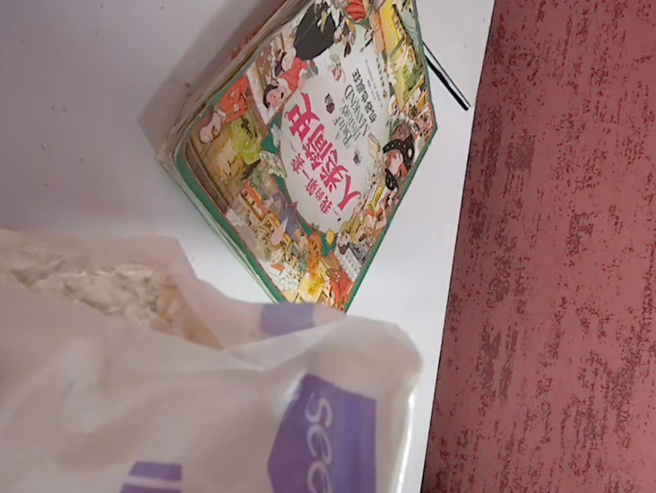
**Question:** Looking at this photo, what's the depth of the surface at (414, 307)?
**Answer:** Around 50.5 cm.

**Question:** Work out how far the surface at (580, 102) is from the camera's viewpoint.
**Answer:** Estimated at 56.5 cm.

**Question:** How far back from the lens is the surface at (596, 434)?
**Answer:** I'd say 51.7 cm.

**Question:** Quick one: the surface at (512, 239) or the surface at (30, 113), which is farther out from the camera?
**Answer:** The farther one is the surface at (512, 239).

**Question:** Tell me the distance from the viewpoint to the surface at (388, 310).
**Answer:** The camera is 46.6 cm from the surface at (388, 310).

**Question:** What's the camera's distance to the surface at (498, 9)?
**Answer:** About 63.3 cm.

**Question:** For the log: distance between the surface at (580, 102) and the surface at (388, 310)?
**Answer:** Somewhere around 30.3 cm.

